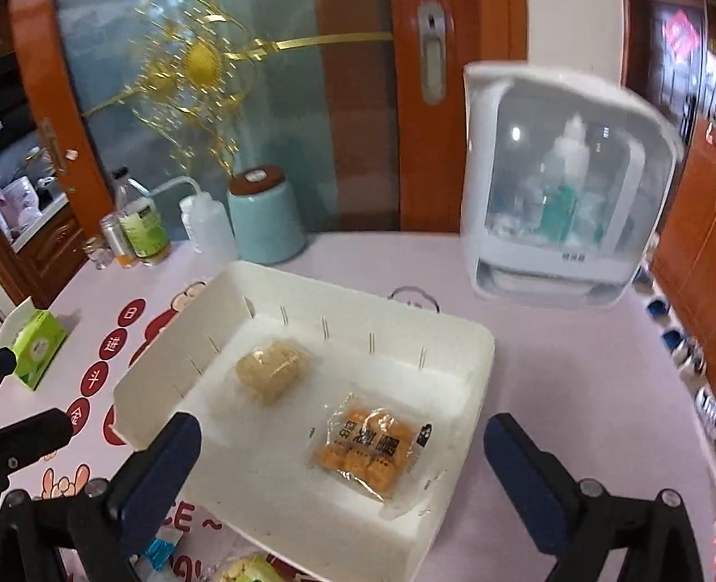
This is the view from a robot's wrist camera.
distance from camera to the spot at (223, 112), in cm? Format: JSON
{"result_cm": 46.9}
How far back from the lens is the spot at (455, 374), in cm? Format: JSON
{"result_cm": 34.2}
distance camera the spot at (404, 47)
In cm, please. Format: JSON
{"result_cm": 38.4}
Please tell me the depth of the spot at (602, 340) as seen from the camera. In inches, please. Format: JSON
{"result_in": 14.7}
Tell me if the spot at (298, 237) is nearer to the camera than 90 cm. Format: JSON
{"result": true}
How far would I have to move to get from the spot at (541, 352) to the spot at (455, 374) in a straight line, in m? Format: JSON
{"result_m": 0.128}
